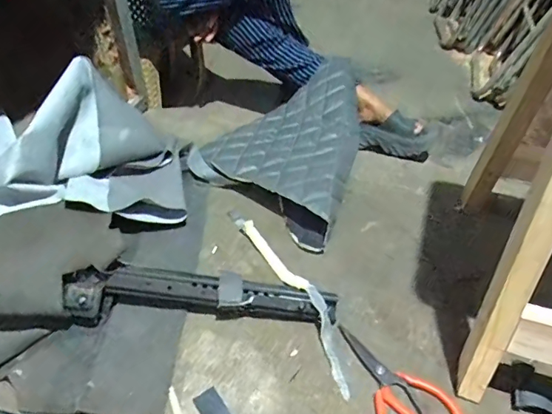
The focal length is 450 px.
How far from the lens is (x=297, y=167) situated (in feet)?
2.814

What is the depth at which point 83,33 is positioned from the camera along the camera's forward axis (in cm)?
97.4

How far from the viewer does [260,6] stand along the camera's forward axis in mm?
1077

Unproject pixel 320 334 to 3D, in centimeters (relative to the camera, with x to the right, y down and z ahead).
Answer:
(6.2, 18.0, 63.9)

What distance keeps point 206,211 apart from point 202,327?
229mm

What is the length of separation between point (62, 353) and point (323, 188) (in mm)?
486

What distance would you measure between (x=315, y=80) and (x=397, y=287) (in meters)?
0.581

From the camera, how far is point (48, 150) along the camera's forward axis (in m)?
0.748

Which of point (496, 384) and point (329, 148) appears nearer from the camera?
point (496, 384)

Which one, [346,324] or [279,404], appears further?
[346,324]

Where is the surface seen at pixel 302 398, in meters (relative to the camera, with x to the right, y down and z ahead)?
(0.034, 0.246, 0.583)

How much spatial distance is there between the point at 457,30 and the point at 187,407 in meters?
1.675

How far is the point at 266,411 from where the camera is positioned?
572 millimetres

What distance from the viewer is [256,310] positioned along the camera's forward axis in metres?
0.648

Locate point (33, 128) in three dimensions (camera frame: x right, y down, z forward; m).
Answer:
(-0.371, -0.120, 0.692)

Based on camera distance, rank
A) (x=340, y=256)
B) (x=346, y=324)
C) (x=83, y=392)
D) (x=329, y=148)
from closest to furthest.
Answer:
1. (x=83, y=392)
2. (x=346, y=324)
3. (x=340, y=256)
4. (x=329, y=148)

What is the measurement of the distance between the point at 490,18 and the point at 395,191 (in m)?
1.175

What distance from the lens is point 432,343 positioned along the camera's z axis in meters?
0.638

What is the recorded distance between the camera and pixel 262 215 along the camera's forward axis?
0.812 metres

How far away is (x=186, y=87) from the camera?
4.351 feet

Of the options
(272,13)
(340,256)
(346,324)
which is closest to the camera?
(346,324)

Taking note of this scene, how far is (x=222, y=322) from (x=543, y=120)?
966 millimetres
